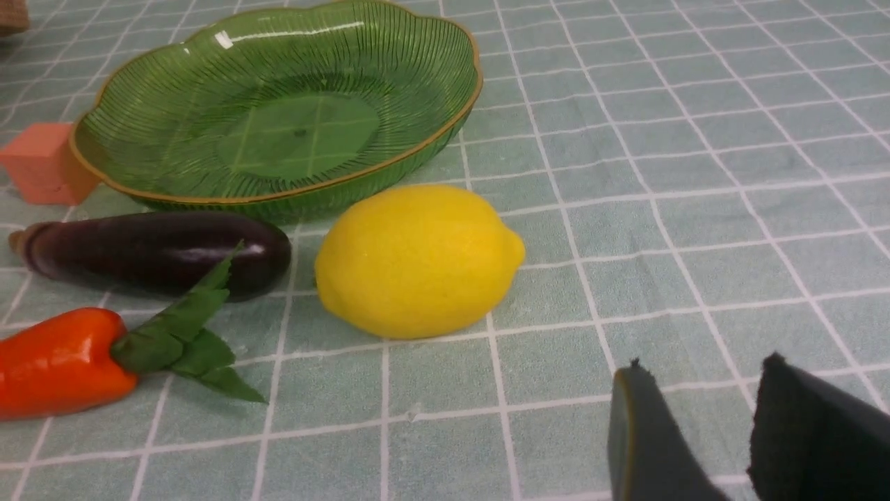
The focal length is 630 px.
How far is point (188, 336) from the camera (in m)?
0.262
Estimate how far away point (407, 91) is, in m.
0.456
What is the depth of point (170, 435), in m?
0.260
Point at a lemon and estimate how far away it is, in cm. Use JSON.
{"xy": [418, 261], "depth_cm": 24.9}
